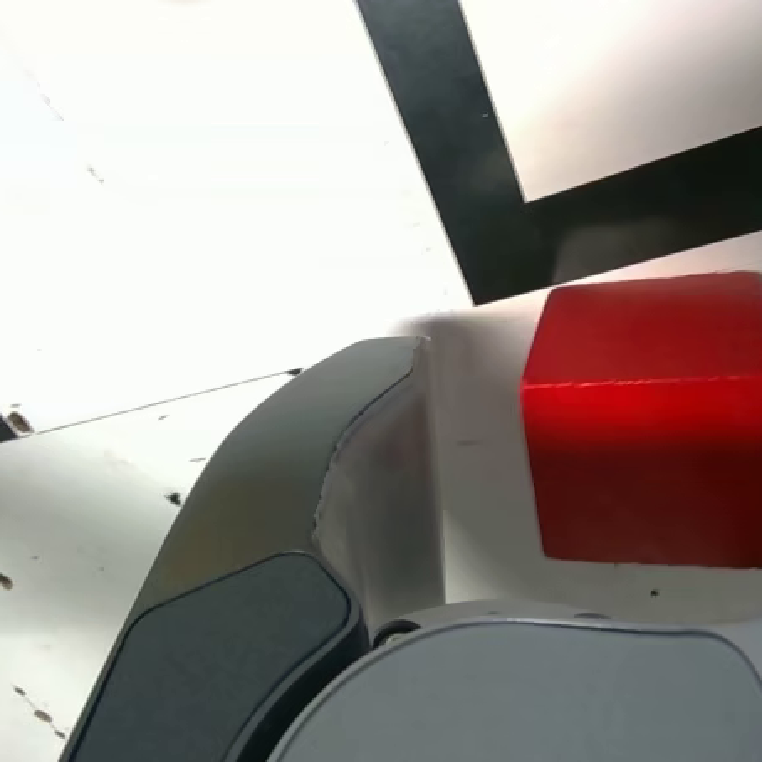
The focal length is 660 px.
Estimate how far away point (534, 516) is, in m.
0.174
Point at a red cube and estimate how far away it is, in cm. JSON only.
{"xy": [655, 386], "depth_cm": 9.8}
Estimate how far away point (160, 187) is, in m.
0.153
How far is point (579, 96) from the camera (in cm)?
11.7
